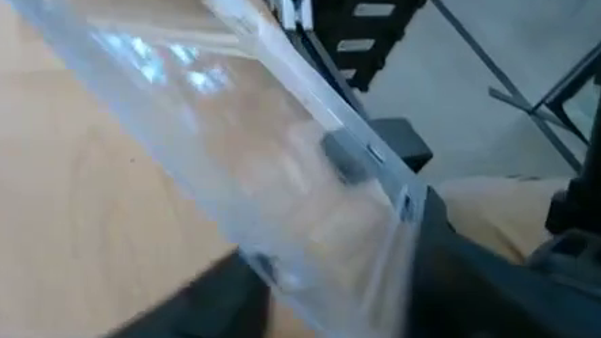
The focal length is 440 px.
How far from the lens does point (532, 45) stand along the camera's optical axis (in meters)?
2.185

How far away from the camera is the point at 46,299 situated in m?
0.123

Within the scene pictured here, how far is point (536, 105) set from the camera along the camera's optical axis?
1865 millimetres

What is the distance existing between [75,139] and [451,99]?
168.1cm

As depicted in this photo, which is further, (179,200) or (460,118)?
(460,118)

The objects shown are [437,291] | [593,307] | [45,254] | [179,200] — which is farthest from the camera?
[179,200]

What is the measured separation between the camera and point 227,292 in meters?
0.077

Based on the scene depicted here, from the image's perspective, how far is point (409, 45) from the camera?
5.924 ft

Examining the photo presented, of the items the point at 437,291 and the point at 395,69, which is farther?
the point at 395,69

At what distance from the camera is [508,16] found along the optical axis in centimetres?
227.9

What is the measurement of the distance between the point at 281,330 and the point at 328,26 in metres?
0.314

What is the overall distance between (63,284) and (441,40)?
6.600 ft

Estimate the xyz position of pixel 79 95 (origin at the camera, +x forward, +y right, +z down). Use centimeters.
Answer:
(16.6, -8.3, -2.8)

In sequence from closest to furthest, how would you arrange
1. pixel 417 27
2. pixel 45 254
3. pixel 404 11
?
pixel 45 254
pixel 404 11
pixel 417 27

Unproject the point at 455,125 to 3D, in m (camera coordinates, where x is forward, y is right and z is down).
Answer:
(1.592, 0.564, -0.158)

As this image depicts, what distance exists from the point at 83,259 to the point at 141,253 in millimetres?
17

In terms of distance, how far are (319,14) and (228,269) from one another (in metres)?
0.336

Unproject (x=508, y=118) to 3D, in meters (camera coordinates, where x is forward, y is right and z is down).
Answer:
(1.729, 0.826, -0.199)

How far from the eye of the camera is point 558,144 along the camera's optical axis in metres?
1.750

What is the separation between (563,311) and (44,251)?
0.132m

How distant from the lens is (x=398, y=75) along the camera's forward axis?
165.4 cm

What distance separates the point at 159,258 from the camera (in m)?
0.140

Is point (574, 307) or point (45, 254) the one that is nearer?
point (574, 307)
